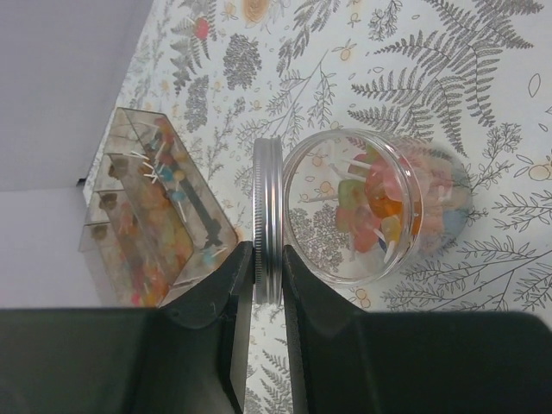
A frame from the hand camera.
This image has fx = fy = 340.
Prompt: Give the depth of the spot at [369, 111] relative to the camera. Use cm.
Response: 26.0 cm

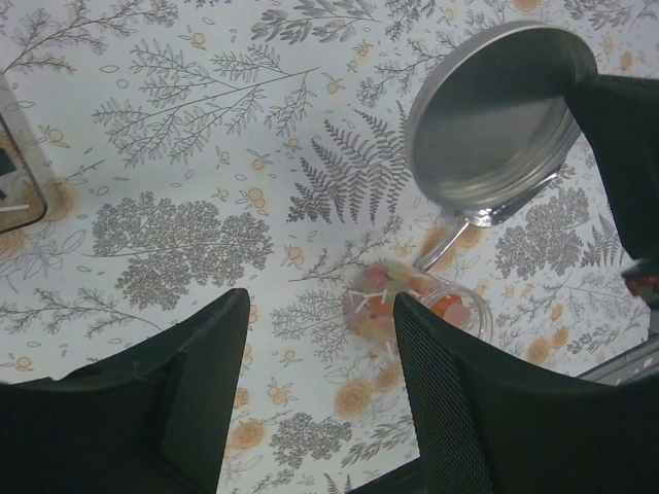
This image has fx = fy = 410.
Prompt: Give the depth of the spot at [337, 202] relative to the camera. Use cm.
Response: 35.1 cm

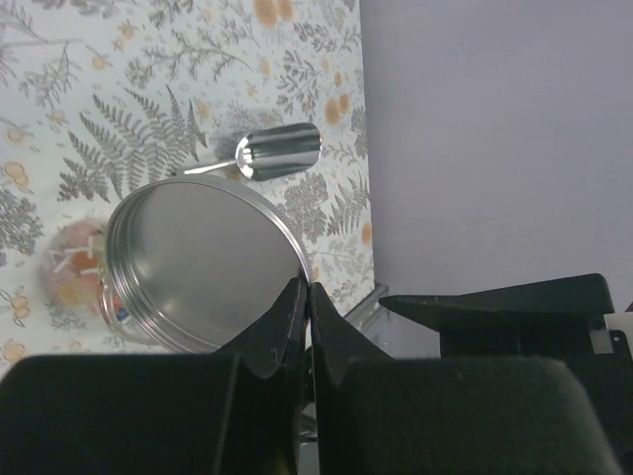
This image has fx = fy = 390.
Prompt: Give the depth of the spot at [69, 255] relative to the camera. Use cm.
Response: 30.2 cm

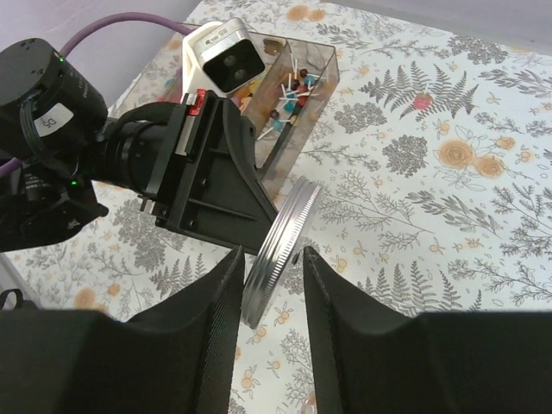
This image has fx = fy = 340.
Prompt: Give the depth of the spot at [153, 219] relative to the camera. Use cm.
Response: 53.7 cm

